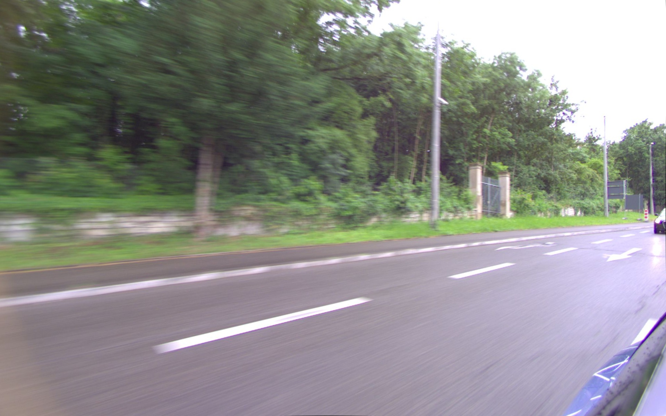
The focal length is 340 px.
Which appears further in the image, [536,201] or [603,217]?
[603,217]

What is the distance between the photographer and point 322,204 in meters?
14.5

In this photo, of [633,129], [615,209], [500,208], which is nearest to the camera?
[500,208]

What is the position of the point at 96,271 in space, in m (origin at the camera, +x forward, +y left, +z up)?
(7.22, 4.87, -1.36)

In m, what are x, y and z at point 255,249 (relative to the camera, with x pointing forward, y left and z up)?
(10.47, 2.24, -1.31)

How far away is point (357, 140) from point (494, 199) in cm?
1595

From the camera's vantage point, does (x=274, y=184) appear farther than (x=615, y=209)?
No

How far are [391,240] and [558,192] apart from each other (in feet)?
106

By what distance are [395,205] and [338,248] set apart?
23.4 ft

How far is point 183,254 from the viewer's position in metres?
9.15

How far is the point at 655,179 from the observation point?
57.4 meters

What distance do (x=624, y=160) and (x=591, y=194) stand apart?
80.6 feet

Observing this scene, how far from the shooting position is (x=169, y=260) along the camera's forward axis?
8550 mm

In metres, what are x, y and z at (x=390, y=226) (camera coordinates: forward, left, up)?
(16.46, -2.97, -1.03)

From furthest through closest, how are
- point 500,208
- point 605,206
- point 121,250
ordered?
point 605,206 → point 500,208 → point 121,250

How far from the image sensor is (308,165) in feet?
53.4

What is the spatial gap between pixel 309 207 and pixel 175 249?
5.78m

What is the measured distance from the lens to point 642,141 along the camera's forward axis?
60.0m

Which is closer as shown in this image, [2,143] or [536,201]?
[2,143]

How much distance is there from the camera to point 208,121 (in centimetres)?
887

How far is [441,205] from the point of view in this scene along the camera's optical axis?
20.0 meters

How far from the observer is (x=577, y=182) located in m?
43.6

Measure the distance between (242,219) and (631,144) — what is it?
78.6m
